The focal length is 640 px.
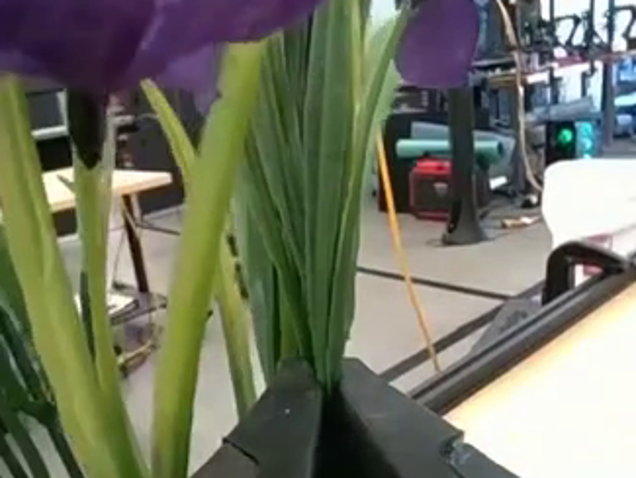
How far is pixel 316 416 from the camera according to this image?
0.081 meters

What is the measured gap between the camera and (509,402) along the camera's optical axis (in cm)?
45.6

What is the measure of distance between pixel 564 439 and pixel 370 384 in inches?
14.33

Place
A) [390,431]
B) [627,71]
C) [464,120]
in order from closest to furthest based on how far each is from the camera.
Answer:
[390,431], [464,120], [627,71]

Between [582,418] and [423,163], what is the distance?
380.2 cm

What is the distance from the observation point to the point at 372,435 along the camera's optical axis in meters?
0.078

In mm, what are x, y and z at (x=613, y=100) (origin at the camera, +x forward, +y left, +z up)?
(4954, -2166, 1008)

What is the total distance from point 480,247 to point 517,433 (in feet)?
10.907

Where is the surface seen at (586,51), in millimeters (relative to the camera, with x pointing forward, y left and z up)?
(4846, -1916, 1337)

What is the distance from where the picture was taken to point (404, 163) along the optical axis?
427.1cm

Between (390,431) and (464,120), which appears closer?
(390,431)

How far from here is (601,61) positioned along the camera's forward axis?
4.889 meters

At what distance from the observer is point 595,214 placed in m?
2.281

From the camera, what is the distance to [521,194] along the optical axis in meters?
4.161

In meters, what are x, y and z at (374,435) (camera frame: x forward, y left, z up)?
(0.078, -0.007, -0.024)

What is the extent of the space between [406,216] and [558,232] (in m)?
2.003

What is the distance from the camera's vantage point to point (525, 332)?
0.543 meters

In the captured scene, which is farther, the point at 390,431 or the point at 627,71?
the point at 627,71

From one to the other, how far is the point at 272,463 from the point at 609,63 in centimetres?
544.4

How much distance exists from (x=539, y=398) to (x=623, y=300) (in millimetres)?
206

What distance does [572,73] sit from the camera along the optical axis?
478.9 cm

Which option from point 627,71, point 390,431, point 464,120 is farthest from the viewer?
point 627,71
